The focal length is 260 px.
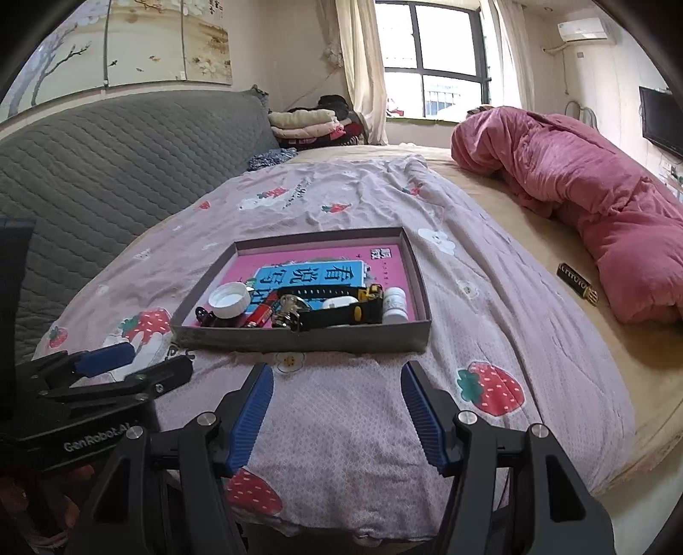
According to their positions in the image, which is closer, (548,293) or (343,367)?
(343,367)

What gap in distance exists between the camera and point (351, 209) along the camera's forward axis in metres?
0.58

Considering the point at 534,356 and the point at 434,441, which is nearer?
the point at 434,441

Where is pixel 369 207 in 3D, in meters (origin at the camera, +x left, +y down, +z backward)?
(-0.072, -0.213, -0.587)

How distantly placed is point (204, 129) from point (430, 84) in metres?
3.14

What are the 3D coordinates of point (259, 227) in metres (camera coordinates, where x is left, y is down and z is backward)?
(0.180, -0.161, -0.561)

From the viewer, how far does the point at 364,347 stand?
0.846ft

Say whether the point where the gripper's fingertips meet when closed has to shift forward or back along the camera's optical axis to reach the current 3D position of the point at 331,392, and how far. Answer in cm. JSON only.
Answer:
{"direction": "forward", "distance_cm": 10.3}

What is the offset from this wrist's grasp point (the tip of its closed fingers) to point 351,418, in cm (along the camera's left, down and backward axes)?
(-0.9, 6.5, -7.8)

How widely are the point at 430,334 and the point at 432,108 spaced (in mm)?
3739

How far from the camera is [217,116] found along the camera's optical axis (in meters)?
1.03

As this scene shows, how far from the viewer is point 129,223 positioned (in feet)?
2.03

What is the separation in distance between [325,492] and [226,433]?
0.14m

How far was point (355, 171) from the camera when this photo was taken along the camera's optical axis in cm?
83.7

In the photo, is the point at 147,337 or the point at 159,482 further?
the point at 147,337

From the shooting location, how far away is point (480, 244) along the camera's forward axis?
389 mm

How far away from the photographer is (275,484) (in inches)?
6.71

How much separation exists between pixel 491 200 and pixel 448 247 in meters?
0.39

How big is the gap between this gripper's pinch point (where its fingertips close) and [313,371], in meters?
0.13

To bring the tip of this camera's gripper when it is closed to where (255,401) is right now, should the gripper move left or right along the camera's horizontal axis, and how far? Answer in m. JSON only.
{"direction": "left", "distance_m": 0.034}

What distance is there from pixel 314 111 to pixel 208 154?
1.06 metres

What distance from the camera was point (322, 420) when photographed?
0.21 meters

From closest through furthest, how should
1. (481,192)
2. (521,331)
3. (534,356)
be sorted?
(534,356) < (521,331) < (481,192)

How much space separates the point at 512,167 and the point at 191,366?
36.68 inches

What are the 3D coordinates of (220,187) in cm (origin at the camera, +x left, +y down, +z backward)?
(46.6, -44.0, -89.4)

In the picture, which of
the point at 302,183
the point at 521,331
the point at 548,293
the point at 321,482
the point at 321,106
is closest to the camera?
the point at 321,482

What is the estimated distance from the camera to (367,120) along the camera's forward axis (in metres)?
2.16
